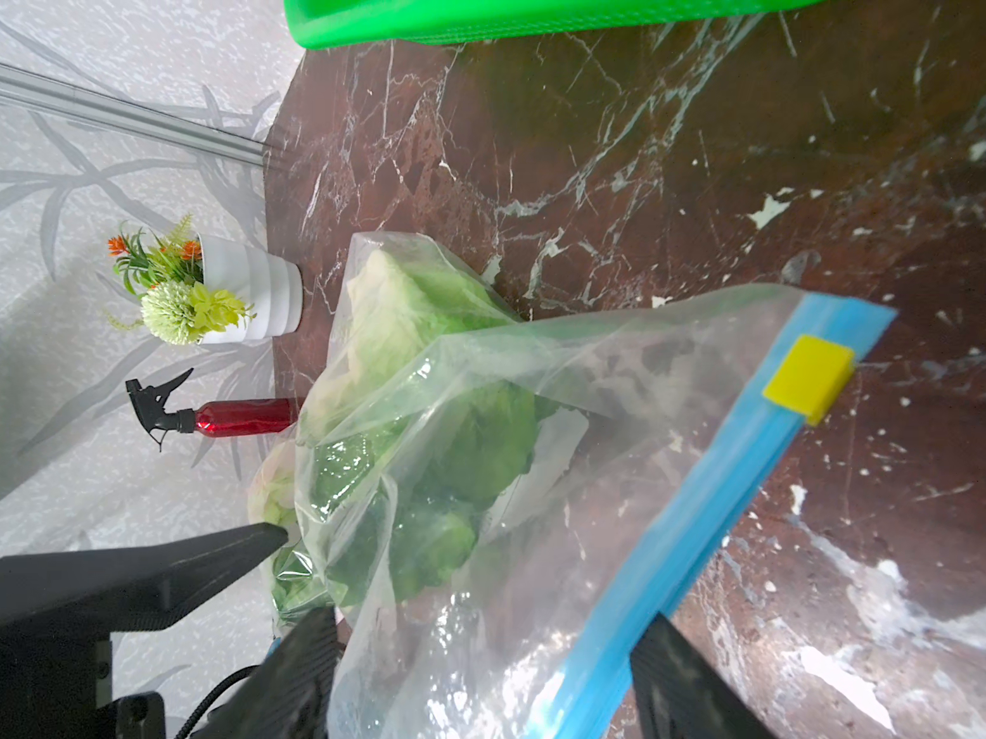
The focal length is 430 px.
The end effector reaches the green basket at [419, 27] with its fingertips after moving 3 cm to the left, 13 cm up and 15 cm forward.
